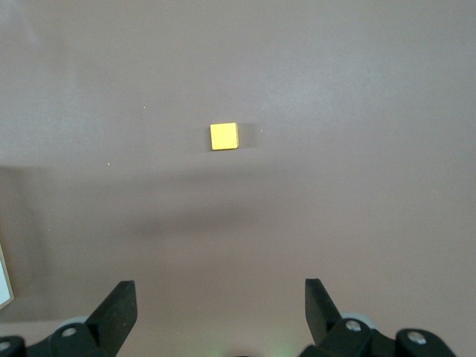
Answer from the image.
Tell me how wide the yellow block is. 55 mm.
